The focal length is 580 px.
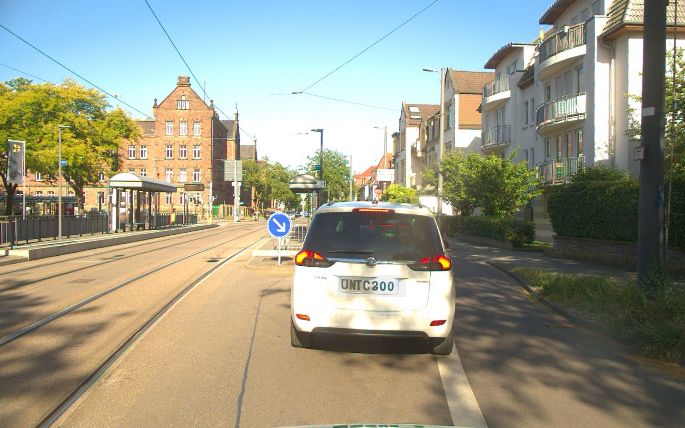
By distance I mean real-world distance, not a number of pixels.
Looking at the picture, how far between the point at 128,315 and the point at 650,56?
866 cm

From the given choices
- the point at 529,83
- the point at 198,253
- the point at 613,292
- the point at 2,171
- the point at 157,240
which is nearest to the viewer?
the point at 613,292

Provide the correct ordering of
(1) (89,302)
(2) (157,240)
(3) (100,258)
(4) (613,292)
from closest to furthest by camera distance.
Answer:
(4) (613,292)
(1) (89,302)
(3) (100,258)
(2) (157,240)

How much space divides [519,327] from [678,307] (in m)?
2.01

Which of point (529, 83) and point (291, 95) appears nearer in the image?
point (291, 95)

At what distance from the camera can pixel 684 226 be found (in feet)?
41.6

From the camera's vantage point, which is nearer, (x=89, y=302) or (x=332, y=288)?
(x=332, y=288)

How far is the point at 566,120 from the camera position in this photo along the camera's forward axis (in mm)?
26695

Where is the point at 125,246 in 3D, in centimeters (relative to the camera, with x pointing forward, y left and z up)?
(2426, 938, -145)

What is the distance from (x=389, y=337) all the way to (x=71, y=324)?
14.5ft

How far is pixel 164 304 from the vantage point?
9.46 metres

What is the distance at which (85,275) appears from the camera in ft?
44.7

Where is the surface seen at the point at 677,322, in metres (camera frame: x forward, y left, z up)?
(6.56, -3.75, -1.22)

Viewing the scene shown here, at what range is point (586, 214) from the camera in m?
16.8

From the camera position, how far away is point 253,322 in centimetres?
798

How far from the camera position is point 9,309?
8.92m

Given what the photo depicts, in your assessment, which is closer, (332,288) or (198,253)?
(332,288)

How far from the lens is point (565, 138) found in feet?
91.8

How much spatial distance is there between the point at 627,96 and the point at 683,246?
1016cm

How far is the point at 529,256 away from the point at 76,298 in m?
14.9

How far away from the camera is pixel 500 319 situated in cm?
873

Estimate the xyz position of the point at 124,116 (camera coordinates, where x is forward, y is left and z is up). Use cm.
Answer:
(5589, 2173, 868)

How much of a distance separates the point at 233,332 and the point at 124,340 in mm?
1296
